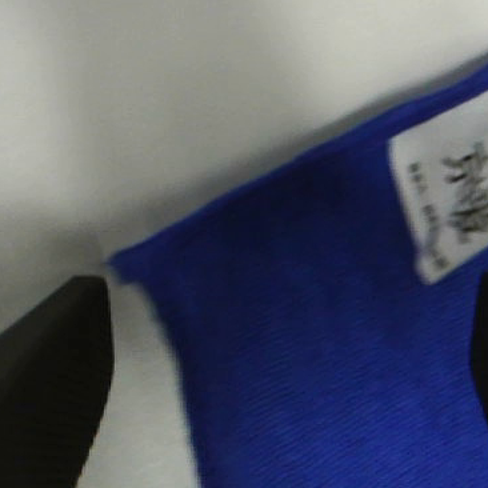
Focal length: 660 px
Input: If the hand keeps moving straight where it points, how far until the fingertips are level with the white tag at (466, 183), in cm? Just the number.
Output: 2.7
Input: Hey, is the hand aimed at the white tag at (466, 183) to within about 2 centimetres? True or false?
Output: False.
